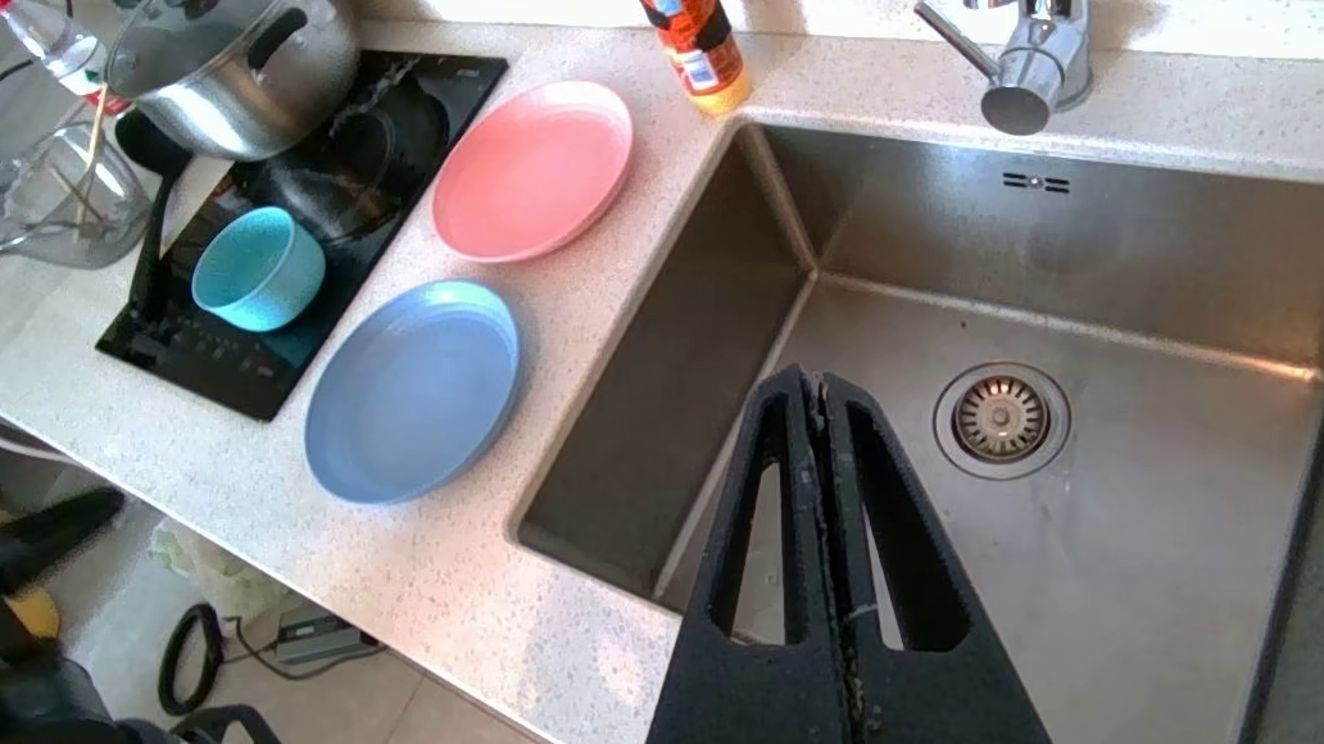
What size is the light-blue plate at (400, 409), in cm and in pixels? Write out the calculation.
True size ~ 19.7 cm
Edge pixels: (323, 486), (505, 305)
Apparent size = sqrt((505 - 323)**2 + (486 - 305)**2) = 257 px
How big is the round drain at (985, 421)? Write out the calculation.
True size ~ 11.1 cm
Edge pixels: (934, 421), (1069, 421)
Apparent size = 1069 - 934 = 135 px
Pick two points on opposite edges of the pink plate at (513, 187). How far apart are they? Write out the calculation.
True size ~ 19.8 cm
Edge pixels: (444, 240), (625, 105)
Apparent size = sqrt((625 - 444)**2 + (240 - 105)**2) = 226 px
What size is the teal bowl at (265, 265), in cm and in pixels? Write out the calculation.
True size ~ 10.6 cm
Edge pixels: (218, 316), (302, 228)
Apparent size = sqrt((302 - 218)**2 + (316 - 228)**2) = 122 px
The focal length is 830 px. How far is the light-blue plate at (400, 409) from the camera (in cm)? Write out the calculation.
Depth = focal length * true size / apparent size = 830 * 19.7 / 257 = 63.6 cm
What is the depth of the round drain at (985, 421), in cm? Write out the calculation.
Depth = focal length * true size / apparent size = 830 * 11.1 / 135 = 68.2 cm
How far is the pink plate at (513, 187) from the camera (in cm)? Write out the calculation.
Depth = focal length * true size / apparent size = 830 * 19.8 / 226 = 72.7 cm
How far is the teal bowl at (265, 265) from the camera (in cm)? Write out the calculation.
Depth = focal length * true size / apparent size = 830 * 10.6 / 122 = 72.1 cm
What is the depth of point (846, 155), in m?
0.670
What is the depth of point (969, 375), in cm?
73.9
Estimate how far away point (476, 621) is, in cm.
56.1
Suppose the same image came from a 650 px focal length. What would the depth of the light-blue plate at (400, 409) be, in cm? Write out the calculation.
Depth = focal length * true size / apparent size = 650 * 19.7 / 257 = 49.8 cm
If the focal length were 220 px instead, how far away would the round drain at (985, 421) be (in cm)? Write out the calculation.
Depth = focal length * true size / apparent size = 220 * 11.1 / 135 = 18.1 cm
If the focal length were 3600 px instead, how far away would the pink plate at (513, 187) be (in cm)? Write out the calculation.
Depth = focal length * true size / apparent size = 3600 * 19.8 / 226 = 315.4 cm
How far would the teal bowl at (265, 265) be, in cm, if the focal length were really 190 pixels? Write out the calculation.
Depth = focal length * true size / apparent size = 190 * 10.6 / 122 = 16.5 cm
